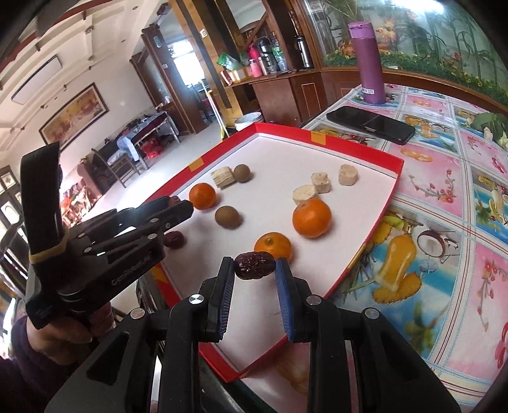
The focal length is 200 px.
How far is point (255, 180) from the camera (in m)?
0.256
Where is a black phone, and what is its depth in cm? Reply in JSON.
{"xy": [390, 129], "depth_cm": 24.7}
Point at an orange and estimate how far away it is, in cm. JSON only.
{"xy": [313, 214], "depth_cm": 15.6}
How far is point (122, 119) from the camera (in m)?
3.552
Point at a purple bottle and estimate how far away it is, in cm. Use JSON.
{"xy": [371, 95], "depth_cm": 35.2}
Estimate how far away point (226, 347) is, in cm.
12.7
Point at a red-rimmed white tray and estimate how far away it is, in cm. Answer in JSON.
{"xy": [283, 157], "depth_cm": 27.5}
